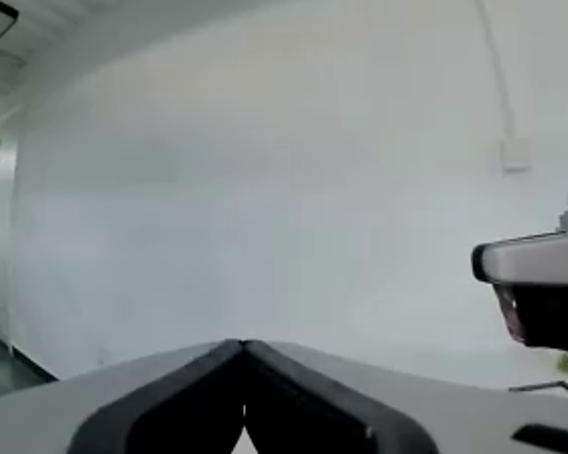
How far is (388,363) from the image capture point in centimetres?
94.3

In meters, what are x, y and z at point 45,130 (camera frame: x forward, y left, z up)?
(1.736, 1.715, 0.672)

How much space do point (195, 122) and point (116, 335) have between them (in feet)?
3.71

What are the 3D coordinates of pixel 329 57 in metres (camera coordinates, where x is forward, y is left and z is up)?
(1.024, -0.181, 0.618)

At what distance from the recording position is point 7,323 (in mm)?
1929

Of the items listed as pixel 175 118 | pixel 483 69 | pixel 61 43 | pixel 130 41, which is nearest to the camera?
pixel 483 69

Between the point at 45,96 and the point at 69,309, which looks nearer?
the point at 69,309

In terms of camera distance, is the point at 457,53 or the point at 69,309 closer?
the point at 457,53

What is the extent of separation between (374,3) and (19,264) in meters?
2.76

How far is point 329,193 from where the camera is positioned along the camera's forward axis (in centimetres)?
102.4

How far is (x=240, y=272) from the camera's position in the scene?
1.14 metres

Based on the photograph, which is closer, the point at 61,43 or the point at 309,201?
the point at 309,201

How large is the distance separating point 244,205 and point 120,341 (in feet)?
3.18

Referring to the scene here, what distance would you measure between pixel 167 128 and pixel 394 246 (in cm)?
107.4

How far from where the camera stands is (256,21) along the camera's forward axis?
113.3 cm

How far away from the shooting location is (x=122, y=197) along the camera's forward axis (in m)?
1.38

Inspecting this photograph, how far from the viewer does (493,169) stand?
2.758 ft

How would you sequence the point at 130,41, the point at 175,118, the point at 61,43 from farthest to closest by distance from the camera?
the point at 61,43 → the point at 130,41 → the point at 175,118

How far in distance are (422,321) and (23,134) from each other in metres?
2.91

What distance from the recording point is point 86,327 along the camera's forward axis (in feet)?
4.86

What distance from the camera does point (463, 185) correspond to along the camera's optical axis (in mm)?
876

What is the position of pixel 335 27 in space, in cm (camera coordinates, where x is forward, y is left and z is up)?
(101.3, -21.4, 74.6)

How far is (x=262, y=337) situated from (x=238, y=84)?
1002mm
